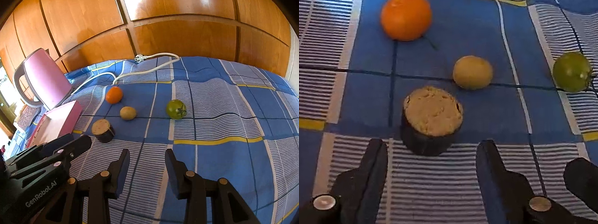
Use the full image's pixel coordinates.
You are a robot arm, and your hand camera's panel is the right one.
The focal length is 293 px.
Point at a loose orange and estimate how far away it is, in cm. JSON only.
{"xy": [405, 16], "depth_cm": 21.9}
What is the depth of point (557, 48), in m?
0.257
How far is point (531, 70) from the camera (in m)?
0.234
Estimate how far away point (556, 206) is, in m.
0.074
